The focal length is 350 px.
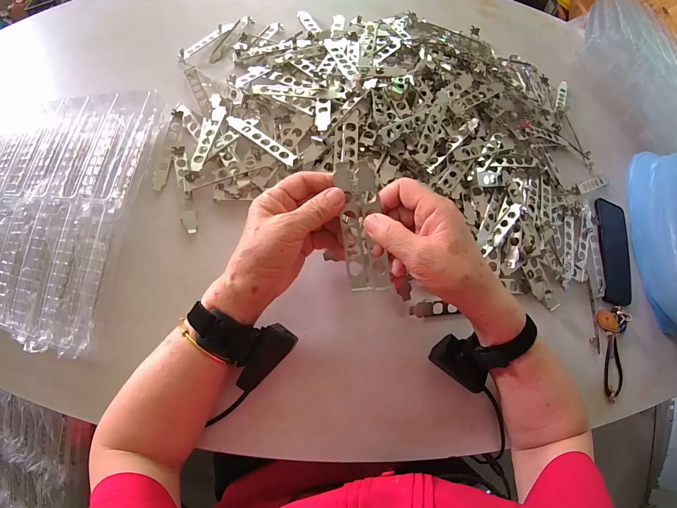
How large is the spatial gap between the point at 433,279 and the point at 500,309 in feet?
0.221

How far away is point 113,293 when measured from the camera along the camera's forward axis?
1.139ft

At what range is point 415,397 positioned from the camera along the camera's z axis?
36.2 cm

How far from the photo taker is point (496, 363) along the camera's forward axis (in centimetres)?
29.6

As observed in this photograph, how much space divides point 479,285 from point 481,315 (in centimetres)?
2.9

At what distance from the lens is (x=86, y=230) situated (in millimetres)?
333

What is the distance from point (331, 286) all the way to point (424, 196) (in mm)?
146

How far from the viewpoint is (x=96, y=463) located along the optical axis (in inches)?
9.07

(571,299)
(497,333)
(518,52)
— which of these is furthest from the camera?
(518,52)

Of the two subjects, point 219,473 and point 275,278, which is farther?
point 219,473

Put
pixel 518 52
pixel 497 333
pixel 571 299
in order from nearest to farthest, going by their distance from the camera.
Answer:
pixel 497 333, pixel 571 299, pixel 518 52

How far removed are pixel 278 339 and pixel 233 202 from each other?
0.177m

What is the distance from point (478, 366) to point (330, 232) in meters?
0.207

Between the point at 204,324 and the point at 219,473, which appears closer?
the point at 204,324

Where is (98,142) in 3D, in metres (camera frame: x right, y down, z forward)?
(-0.309, -0.151, 0.367)

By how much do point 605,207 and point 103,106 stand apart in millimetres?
784

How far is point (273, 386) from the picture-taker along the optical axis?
35.3 centimetres

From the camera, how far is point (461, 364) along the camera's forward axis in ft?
1.105

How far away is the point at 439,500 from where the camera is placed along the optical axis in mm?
238

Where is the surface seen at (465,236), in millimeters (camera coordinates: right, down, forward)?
(108, -14, 284)

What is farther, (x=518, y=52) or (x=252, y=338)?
(x=518, y=52)

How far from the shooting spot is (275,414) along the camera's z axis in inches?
13.54

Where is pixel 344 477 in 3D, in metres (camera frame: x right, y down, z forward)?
(0.018, 0.277, 0.376)
